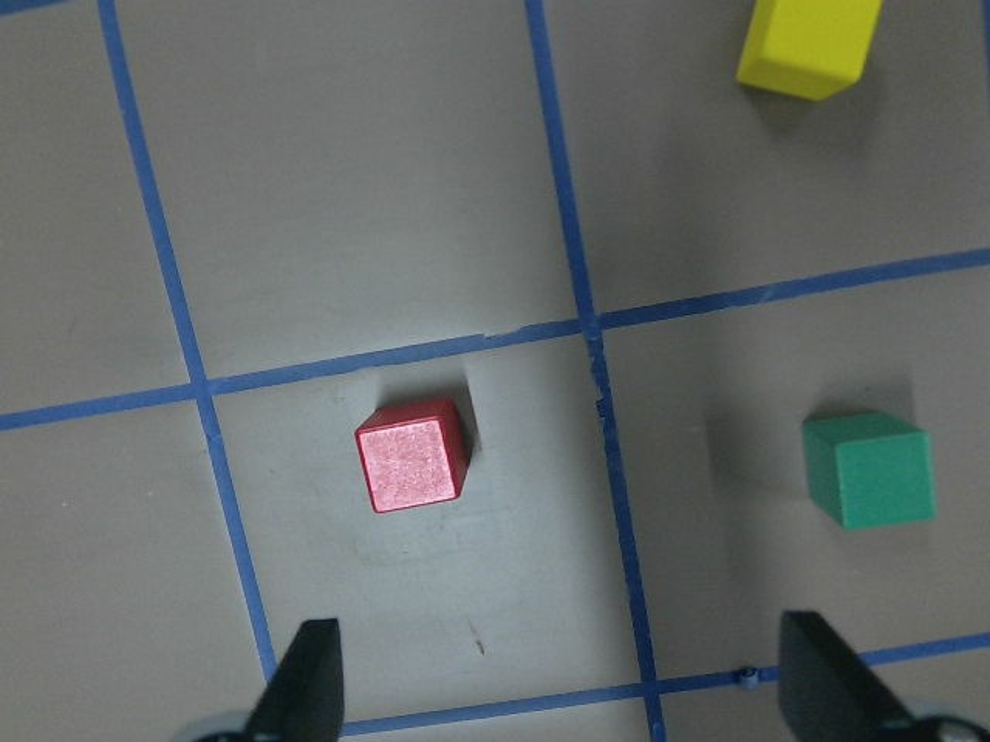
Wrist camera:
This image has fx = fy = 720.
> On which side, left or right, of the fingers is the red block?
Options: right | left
left
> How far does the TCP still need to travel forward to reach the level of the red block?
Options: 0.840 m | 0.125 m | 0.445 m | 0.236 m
0.236 m
